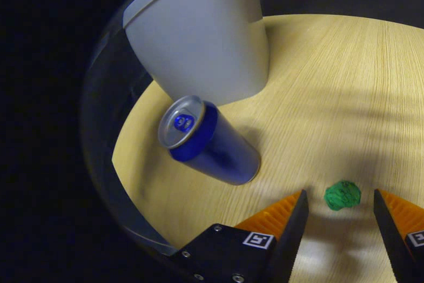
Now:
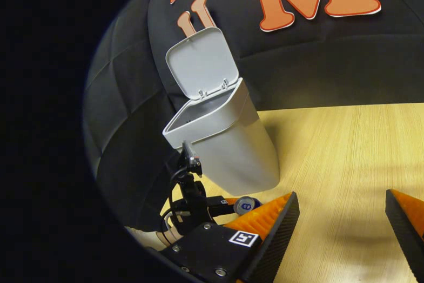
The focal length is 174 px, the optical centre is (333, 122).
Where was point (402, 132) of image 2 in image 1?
out of view
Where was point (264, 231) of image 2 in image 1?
on the gripper
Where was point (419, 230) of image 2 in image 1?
on the gripper
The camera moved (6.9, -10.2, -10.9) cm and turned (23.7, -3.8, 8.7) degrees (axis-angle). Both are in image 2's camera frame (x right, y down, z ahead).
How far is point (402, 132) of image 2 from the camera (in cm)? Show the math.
In image 1: out of view, so can't triangulate
Depth by eye: about 47.1 cm
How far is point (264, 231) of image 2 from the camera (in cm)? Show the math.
In image 1: it moves with the camera, so can't triangulate
Depth by eye: about 8.0 cm
